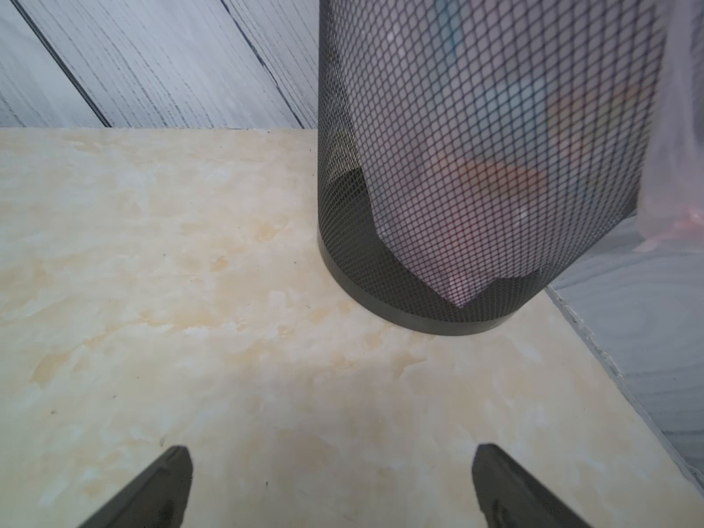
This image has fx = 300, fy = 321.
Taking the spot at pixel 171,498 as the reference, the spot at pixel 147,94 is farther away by 23.5 centimeters.
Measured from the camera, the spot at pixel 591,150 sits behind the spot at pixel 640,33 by 2.5 centimeters.
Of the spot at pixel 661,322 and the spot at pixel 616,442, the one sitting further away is the spot at pixel 661,322.
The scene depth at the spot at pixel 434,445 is 16.3 centimeters.
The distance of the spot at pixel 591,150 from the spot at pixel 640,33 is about 3.4 centimeters.
